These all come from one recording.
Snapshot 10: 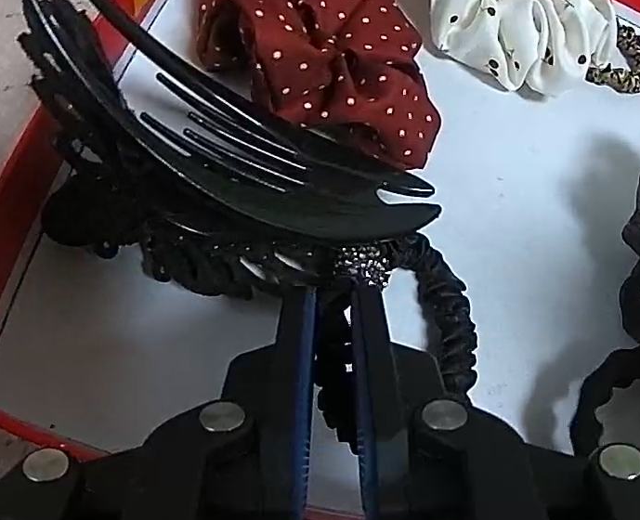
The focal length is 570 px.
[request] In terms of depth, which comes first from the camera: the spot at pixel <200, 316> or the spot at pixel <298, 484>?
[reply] That's the spot at pixel <298, 484>.
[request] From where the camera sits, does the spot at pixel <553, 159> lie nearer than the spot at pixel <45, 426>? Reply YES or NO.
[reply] NO
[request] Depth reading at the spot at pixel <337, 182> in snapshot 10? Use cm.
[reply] Looks like 13.9 cm.
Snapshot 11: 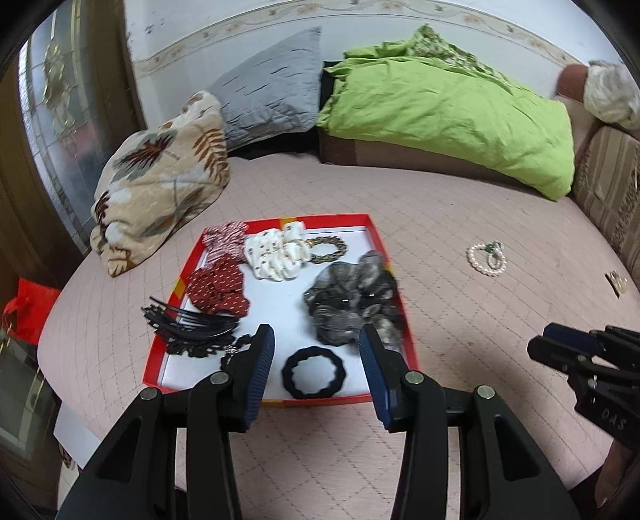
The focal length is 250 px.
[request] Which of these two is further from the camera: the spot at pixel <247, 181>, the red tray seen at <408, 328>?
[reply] The spot at pixel <247, 181> is the more distant one.
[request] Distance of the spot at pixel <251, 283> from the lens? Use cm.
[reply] It's about 30.7 cm away.
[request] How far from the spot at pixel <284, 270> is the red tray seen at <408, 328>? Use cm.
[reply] Somewhere around 15.8 cm.
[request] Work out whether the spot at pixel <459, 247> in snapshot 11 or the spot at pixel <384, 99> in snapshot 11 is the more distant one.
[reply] The spot at pixel <384, 99> in snapshot 11, by depth.
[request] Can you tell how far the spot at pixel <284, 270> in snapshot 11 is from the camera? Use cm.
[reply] Roughly 29.6 cm from the viewpoint.
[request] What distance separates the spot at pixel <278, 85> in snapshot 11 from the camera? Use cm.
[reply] Maybe 50.0 cm.
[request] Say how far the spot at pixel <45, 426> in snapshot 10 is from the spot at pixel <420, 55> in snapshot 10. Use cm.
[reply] ~17.3 cm
